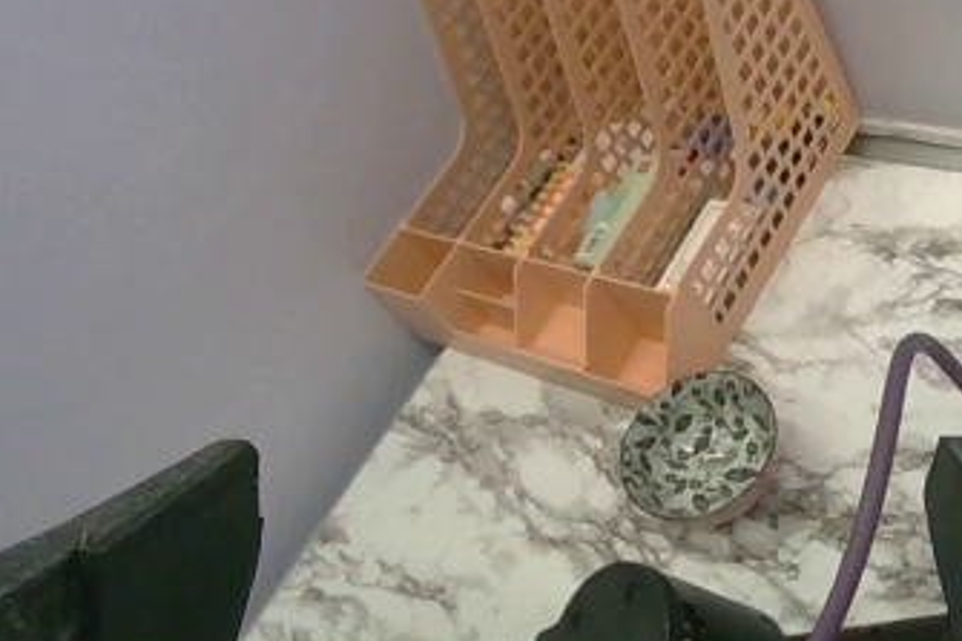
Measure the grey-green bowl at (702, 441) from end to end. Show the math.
Actual span ≈ 11.1 cm
Edge pixels: (621, 448), (776, 448)
Span in the image = 776 - 621 = 155 px
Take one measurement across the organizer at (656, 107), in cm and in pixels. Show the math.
Actual span ≈ 36.2 cm
Edge pixels: (458, 104), (846, 144)
Span in the image = √((846 - 458)² + (144 - 104)²) = 390 px
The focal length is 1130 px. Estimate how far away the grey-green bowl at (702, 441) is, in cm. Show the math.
Depth = focal length · actual span / span in the image = 1130 · 11.1 / 155 = 80.9 cm
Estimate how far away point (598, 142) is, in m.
0.97
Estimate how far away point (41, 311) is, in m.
0.81
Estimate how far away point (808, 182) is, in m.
0.94
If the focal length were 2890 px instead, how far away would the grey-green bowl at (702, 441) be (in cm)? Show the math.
Depth = focal length · actual span / span in the image = 2890 · 11.1 / 155 = 207.0 cm
